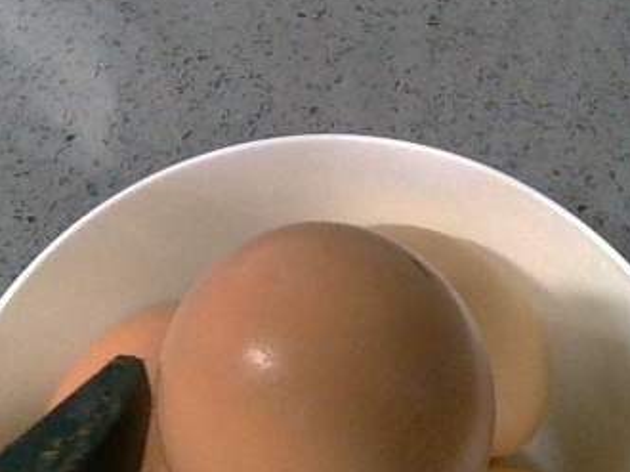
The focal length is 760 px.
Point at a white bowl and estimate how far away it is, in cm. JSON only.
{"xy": [132, 257], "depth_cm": 13.8}
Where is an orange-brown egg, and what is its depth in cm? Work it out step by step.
Location: (489, 285)
Opposite edges: (440, 234), (538, 424)
Span in the image = sqrt((538 - 440)^2 + (424 - 234)^2) = 214 px
Physical span: about 3.6 cm
Distance from the camera = focal length * physical span / span in the image = 760 * 3.6 / 214 = 12.8 cm
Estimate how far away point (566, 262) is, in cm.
13.3
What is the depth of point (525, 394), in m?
0.125
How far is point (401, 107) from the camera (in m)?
0.218
